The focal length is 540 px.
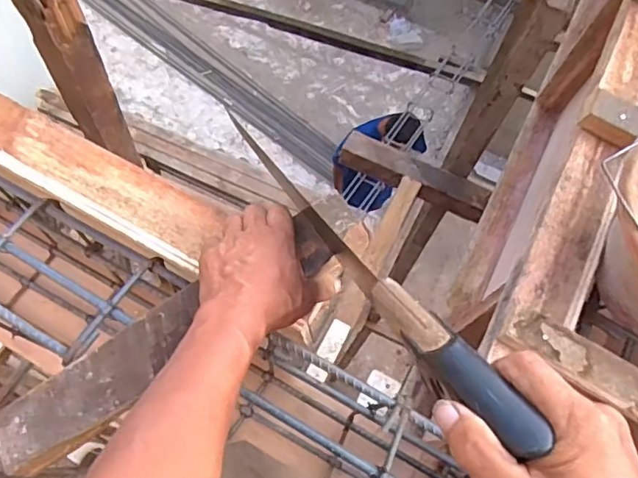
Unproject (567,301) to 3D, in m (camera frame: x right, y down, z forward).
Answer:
(0.250, 0.063, 0.564)

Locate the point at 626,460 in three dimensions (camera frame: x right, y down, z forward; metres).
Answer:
(0.150, 0.109, 0.275)

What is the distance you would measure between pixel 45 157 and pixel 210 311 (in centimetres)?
31.1

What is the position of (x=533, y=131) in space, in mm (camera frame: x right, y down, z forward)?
(426, -215, 1108)

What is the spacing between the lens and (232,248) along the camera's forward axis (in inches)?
18.66

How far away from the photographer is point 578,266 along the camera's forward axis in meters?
0.579

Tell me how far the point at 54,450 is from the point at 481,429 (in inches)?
14.72

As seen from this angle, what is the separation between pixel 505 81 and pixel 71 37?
0.635m

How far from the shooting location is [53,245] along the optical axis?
927mm

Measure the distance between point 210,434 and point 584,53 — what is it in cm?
95.0

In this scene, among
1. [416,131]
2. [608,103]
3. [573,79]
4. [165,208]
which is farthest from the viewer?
[416,131]

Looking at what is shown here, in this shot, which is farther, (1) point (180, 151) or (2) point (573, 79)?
(1) point (180, 151)

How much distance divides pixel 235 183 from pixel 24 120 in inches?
82.06

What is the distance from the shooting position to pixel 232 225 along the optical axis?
511 millimetres

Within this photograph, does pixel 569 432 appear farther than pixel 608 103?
No

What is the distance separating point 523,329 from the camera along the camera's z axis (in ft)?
1.725

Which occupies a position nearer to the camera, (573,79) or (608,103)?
(608,103)

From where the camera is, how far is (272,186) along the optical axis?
273.1 cm

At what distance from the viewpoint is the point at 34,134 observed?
590 millimetres

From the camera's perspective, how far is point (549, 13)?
0.739 metres

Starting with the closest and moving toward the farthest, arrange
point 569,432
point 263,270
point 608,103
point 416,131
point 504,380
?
point 569,432
point 504,380
point 263,270
point 608,103
point 416,131

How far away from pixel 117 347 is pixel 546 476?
0.361 metres

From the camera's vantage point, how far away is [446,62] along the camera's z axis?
2.543 meters
